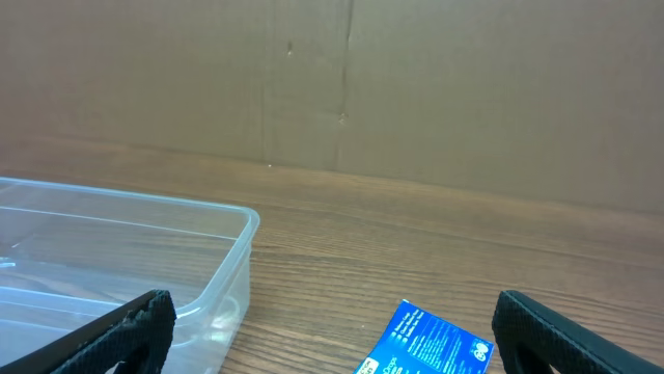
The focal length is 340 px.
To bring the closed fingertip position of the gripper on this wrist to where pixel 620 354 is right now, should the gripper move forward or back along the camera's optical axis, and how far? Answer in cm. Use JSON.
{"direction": "back", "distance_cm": 3.6}

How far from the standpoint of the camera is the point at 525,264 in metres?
0.420

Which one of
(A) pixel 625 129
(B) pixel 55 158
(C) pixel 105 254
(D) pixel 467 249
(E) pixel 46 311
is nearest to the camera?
(E) pixel 46 311

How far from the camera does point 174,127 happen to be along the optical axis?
0.676 metres

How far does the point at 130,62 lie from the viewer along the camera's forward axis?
638mm

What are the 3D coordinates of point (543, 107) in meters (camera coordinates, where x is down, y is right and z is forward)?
(-0.127, 0.348, 0.543)

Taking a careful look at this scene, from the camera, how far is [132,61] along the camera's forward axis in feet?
2.087

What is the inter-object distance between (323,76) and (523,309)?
1.825 feet

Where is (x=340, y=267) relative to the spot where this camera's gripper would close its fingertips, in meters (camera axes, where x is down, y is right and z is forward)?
(0.061, 0.014, 0.301)

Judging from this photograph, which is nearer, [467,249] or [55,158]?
[467,249]

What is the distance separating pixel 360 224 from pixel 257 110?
30.5cm

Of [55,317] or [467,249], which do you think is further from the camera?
[467,249]

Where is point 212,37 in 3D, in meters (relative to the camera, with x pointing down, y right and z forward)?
(-0.261, -0.207, 0.594)

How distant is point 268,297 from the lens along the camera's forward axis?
0.345 m

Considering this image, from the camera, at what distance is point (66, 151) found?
660 millimetres

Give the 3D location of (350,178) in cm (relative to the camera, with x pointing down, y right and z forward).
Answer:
(-1.4, 3.9, 62.7)

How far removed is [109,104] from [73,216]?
43.8 cm

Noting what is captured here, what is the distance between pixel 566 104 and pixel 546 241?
232 millimetres

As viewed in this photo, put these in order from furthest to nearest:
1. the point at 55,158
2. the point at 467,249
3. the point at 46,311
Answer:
the point at 55,158 → the point at 467,249 → the point at 46,311

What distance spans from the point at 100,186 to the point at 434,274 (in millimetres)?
521

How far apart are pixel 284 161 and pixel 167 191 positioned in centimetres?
22.2

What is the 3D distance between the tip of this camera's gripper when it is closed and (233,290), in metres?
0.196

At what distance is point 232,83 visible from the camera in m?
0.620

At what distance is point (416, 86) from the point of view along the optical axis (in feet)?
1.860

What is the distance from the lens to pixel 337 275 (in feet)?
1.254

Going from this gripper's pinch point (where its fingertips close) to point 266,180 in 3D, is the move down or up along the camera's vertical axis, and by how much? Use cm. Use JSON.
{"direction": "up", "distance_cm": 4.4}

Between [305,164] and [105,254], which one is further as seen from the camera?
[305,164]
